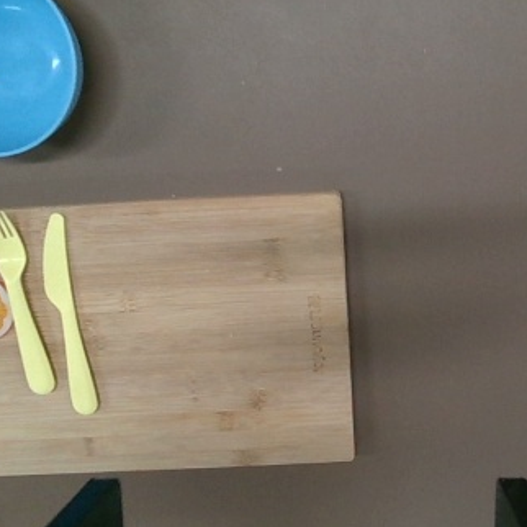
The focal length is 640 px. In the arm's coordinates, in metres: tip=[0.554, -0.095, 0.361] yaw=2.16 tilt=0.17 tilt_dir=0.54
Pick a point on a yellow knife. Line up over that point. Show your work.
Yellow knife: at (56, 254)
Going straight down, the gripper lands at: (341, 214)
Offset right in the picture ≈ -0.232 m
Offset up in the picture ≈ -0.029 m
Picture right, in the arm's axes = (cos(yaw), sin(yaw)) = (cos(2.16), sin(2.16)) = (-0.556, 0.831)
Picture up, in the arm's axes = (-sin(yaw), cos(yaw)) = (-0.831, -0.556)
Move = offset right * picture right + offset up * picture up = -0.232 * (-0.556, 0.831) + (-0.029) * (-0.831, -0.556) = (0.153, -0.177) m
New position = tip + move = (0.554, -0.095) + (0.153, -0.177) = (0.707, -0.272) m
Length of the move = sqrt(0.153^2 + (-0.177)^2) = 0.234 m
Already lined up (within 0.02 m)? 0.234 >= 0.02, so no
